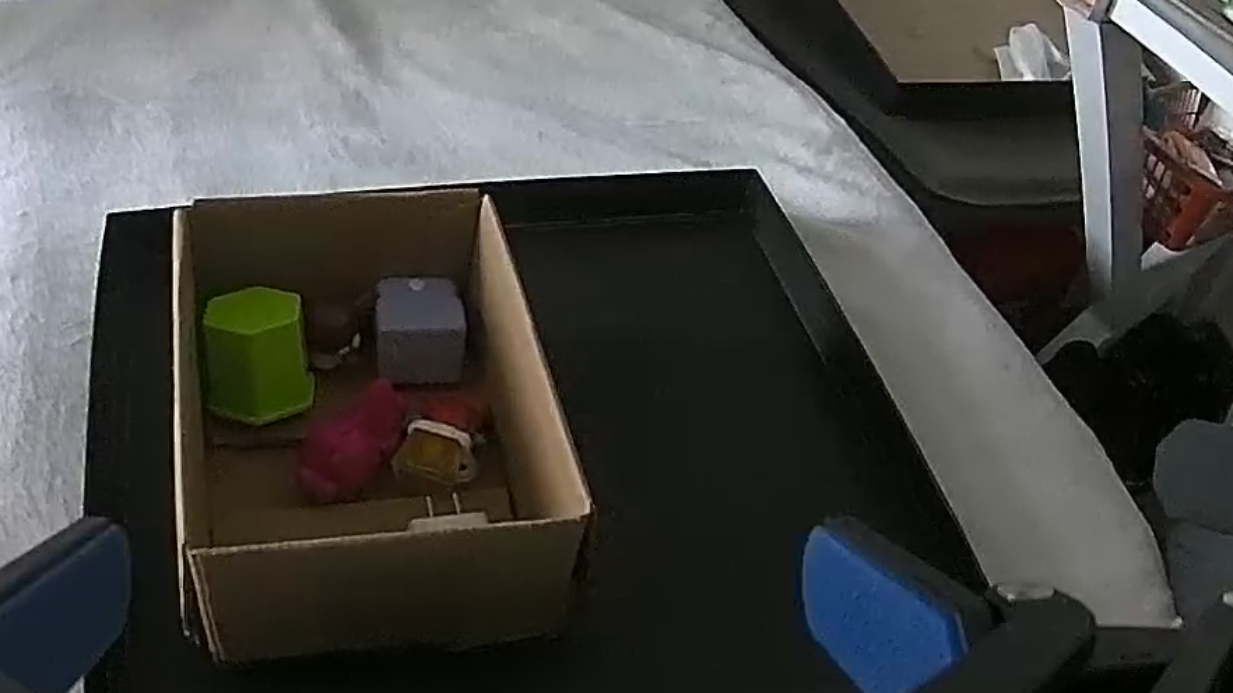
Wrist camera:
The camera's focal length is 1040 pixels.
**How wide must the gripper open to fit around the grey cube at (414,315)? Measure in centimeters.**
approx. 4.0 centimeters

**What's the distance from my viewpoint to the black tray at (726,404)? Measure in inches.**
approx. 19.6 inches

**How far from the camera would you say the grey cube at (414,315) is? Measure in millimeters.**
approx. 465 millimeters

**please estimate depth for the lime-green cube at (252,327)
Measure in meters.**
approx. 0.429 meters

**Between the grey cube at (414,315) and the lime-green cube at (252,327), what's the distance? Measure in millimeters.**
approx. 76 millimeters

